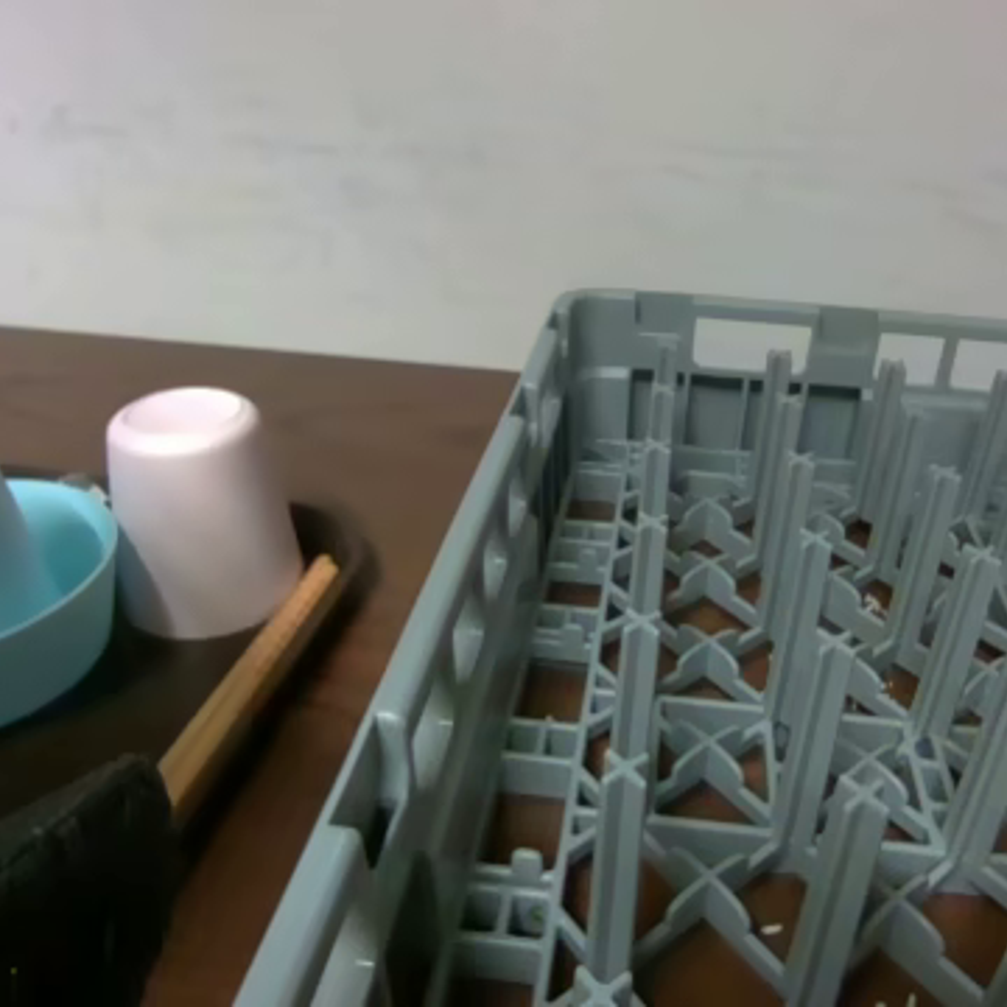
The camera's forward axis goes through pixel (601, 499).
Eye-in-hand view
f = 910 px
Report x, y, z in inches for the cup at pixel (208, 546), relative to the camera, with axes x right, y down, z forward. (-5.9, 0.7, 13.6)
